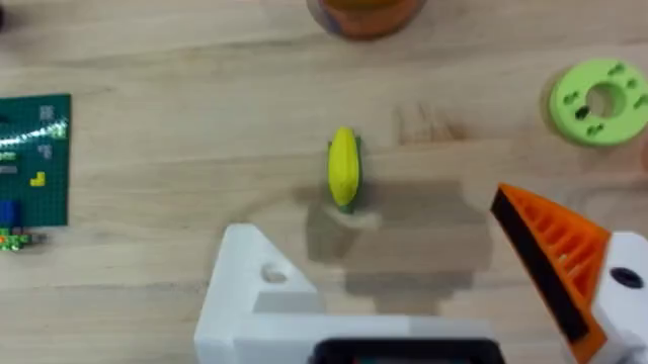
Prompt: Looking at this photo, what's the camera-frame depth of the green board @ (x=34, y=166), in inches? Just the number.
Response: 17.5

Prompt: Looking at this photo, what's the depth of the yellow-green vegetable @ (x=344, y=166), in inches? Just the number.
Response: 14.7

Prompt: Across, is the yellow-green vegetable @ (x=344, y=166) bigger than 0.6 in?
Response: Yep.

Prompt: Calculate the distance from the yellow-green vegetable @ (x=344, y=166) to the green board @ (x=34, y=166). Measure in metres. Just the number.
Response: 0.377

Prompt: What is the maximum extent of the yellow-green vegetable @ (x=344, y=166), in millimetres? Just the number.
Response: 92

